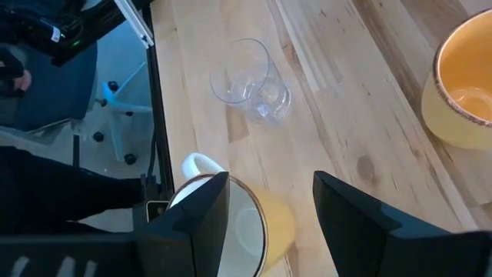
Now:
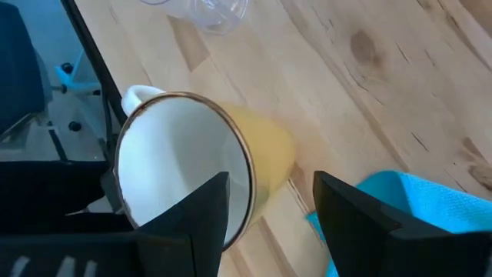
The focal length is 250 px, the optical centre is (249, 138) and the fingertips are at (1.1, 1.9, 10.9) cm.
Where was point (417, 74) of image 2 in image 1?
[401, 201]
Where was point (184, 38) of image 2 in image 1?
[232, 118]
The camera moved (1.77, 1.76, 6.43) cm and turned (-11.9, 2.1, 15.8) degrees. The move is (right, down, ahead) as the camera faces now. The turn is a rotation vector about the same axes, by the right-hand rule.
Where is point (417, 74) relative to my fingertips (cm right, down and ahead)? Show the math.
Same point in image 1: (401, 201)
Lens distortion: small
Without the rotation = (401, 201) rotated by (11.9, -2.1, -15.8) degrees = (391, 107)
Shift in y = 107 - 74 = 33 px
Pixels from centre = 107 - 138 = -31 px
Depth = (focal length * move down - pixels from centre * move ahead) / shift = (250 * 1.76 - (-31) * 6.43) / 33 = (440 - (-199.33)) / 33 = 639.33 / 33 = 19.4 cm
Right of the camera = (x - centre x) * depth / focal length = (417 - 249) * 19.4 / 250 = 13.0 cm
Down from the camera = (y - centre y) * depth / focal length = (74 - 138) * 19.4 / 250 = -5.0 cm
Offset = (right, down, depth) - fingertips = (13.0, -5.0, 19.4) - (1.1, 1.9, 10.9) = (11.9, -6.9, 8.5) cm
Between the fingers? no
